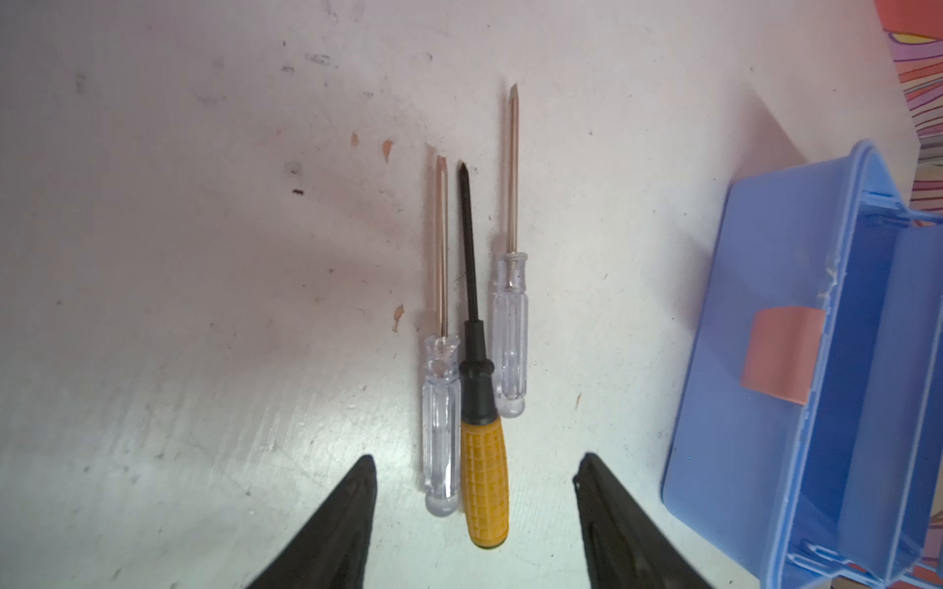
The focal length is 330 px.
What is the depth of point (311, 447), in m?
0.128
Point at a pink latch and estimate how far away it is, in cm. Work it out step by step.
Location: (781, 351)
Edges: (773, 396), (791, 306)
Size in the image = sqrt((791 - 773)^2 + (396 - 306)^2) = 92 px
Real size: about 4.7 cm
Distance = focal length * real size / size in the image = 330 * 4.7 / 92 = 16.9 cm
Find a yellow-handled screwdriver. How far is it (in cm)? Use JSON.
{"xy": [485, 485], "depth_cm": 14.6}
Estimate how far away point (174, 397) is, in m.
0.107
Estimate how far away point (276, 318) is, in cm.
11.9
